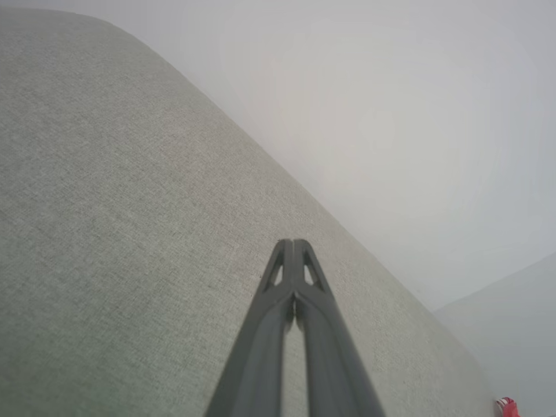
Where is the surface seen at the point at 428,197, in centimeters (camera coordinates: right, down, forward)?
(35.5, -2.7, 64.7)

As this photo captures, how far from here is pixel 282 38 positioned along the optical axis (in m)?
0.561

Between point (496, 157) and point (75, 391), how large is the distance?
2.436 feet

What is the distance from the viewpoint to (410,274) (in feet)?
2.497

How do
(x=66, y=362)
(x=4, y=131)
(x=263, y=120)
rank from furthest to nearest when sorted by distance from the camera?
(x=263, y=120)
(x=4, y=131)
(x=66, y=362)

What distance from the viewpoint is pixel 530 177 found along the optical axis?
573 mm

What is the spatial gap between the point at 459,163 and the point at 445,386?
448mm

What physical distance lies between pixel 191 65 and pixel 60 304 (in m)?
0.584

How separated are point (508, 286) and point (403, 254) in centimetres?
29.9

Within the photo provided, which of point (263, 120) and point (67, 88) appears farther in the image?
point (263, 120)

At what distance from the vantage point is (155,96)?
0.357 meters

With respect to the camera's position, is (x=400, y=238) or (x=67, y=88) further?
(x=400, y=238)

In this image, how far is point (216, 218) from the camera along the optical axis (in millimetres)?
278

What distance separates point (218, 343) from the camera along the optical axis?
20.1 centimetres

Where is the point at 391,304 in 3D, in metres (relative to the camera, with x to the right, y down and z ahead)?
(0.176, 0.150, 0.423)

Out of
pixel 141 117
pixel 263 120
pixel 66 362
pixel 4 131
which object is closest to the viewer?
pixel 66 362

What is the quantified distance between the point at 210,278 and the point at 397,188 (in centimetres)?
55.0

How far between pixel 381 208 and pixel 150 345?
61.5 cm

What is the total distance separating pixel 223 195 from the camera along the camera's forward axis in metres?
0.308

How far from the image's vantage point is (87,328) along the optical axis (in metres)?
0.160

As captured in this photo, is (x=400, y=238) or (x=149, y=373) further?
(x=400, y=238)

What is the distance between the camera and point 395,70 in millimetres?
539

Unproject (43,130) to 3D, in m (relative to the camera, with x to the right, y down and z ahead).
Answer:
(-0.175, -0.059, 0.219)
